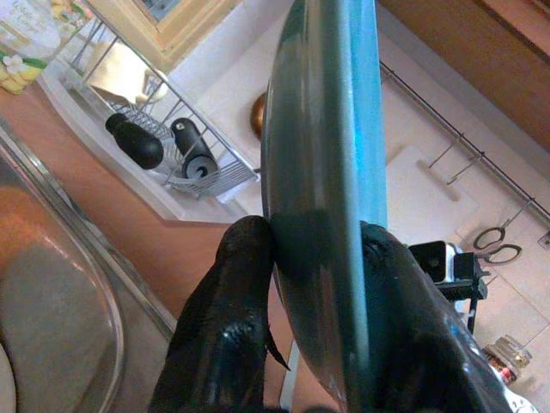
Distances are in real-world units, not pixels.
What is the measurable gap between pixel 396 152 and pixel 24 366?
0.766 meters

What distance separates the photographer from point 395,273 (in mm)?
68

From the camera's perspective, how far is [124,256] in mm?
272

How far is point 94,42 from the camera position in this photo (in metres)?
0.482

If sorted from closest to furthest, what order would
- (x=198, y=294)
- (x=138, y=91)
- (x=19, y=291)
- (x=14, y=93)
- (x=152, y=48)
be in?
(x=198, y=294)
(x=19, y=291)
(x=14, y=93)
(x=138, y=91)
(x=152, y=48)

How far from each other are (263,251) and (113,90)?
0.499 meters

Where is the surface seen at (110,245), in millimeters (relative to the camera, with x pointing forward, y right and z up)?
(264, -129, -28)

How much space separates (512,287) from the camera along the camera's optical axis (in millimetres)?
760

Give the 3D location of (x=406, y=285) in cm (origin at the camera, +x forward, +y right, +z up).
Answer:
(6.5, 2.4, -1.4)

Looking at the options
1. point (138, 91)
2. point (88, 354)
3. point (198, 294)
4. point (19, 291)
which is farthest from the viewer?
point (138, 91)

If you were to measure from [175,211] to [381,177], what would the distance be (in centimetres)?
31.8

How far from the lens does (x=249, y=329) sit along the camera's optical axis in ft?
0.203

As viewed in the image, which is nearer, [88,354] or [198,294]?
[198,294]

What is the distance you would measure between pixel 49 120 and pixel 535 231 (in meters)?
0.914

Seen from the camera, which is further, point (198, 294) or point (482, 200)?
point (482, 200)

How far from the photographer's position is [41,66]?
359 millimetres

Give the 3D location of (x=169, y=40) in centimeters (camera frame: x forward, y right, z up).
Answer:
(70.9, -22.5, 34.9)

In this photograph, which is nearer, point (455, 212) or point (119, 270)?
point (119, 270)

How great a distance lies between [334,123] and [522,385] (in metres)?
0.944

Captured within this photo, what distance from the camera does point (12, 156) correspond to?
25.8 cm

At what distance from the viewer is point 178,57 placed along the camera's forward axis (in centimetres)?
73.4

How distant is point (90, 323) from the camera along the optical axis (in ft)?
0.742

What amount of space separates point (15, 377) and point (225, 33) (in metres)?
0.742
